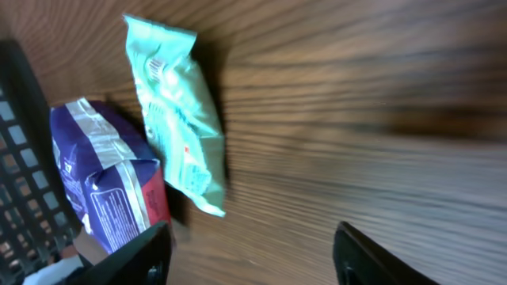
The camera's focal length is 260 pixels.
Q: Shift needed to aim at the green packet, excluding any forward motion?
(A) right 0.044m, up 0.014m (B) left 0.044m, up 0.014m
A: (B)
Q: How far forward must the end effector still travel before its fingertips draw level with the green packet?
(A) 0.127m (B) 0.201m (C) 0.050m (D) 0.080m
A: (D)
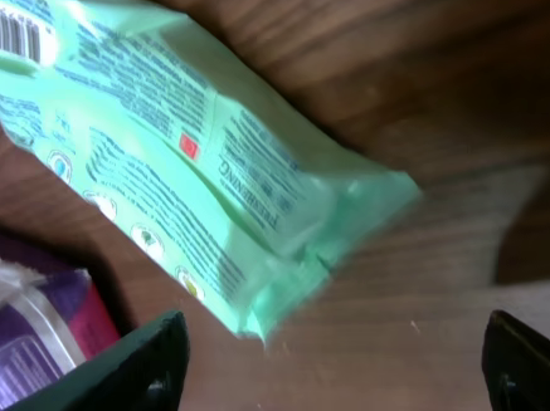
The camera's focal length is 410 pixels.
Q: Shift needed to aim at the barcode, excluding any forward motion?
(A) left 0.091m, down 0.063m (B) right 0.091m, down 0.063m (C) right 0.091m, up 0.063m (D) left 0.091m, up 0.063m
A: (D)
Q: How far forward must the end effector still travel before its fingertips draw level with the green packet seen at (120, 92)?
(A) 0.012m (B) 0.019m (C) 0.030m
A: (C)
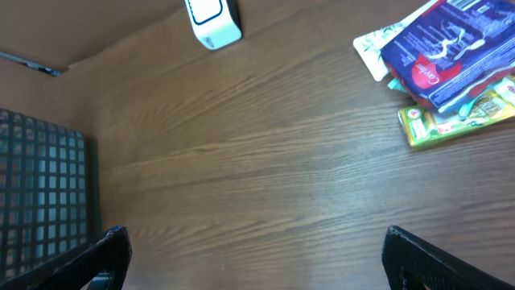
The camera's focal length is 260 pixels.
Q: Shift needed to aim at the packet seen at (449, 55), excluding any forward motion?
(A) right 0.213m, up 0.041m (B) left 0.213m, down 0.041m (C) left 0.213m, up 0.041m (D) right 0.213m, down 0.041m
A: (A)
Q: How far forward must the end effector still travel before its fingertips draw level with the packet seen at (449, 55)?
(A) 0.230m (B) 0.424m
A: (A)
